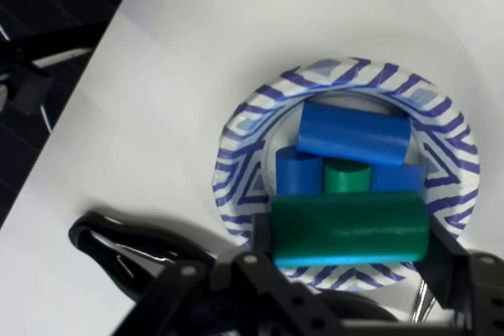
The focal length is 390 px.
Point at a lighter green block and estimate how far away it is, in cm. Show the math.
Location: (347, 177)
Edge pixels: (324, 176), (370, 178)
Size in pixels = √((370 - 324)² + (178 - 176)²) = 46 px
Real size ≈ 2.7 cm
Distance = focal length · real size / size in pixels = 390 · 2.7 / 46 = 22.9 cm
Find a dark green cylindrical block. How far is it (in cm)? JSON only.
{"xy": [347, 220], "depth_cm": 15.8}
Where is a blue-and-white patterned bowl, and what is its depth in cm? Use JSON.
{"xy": [450, 140], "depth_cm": 20.6}
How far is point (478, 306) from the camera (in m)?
0.093
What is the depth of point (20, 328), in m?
0.391
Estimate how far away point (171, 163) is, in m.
0.271
